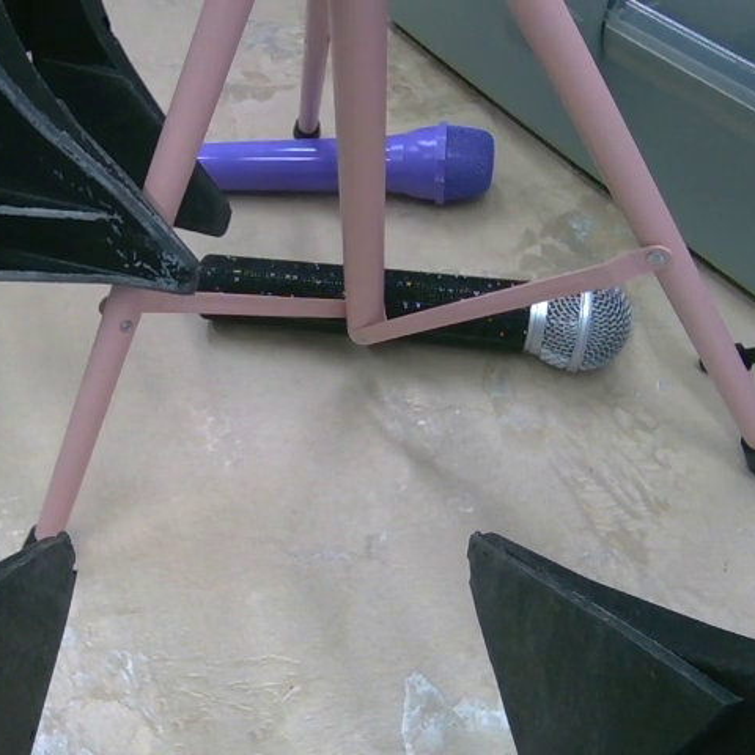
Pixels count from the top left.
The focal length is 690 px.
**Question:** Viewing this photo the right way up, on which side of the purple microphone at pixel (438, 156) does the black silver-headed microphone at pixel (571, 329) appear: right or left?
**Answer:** Right

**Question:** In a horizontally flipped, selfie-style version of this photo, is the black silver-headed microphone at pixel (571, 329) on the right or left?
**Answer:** Left

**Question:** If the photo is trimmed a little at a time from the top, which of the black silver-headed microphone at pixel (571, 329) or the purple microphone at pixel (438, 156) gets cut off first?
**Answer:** The purple microphone

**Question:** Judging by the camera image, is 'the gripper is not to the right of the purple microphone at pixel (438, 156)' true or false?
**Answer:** True

